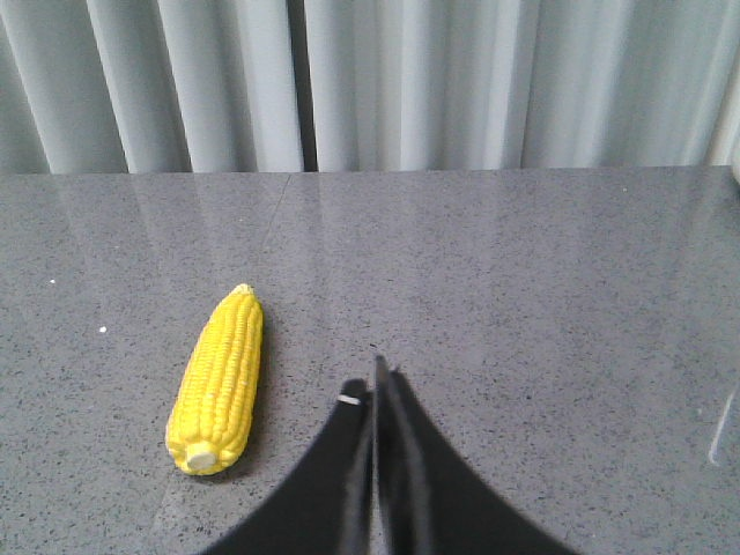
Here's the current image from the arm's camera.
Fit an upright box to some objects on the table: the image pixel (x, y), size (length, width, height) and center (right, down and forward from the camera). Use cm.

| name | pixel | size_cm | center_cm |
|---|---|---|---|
| yellow corn cob | [208, 427] | [16.2, 4.5, 4.6] | [-10.0, 6.6, 40.7] |

